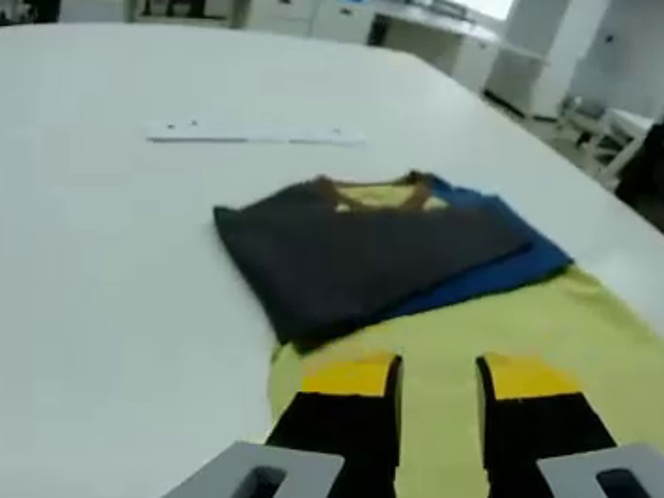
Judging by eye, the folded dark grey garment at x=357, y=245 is thirty-four centimetres from the camera.
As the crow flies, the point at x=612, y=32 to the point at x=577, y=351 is four hundred eighty-two centimetres.
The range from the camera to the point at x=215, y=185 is thirty-eight centimetres.
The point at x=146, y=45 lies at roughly sixty-six centimetres from the camera.
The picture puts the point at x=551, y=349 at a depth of twenty-nine centimetres.
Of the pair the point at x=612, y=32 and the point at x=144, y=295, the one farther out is the point at x=612, y=32.
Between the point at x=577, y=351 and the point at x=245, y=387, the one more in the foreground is the point at x=245, y=387.
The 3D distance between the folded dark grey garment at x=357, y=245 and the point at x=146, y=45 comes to sixty-five centimetres.
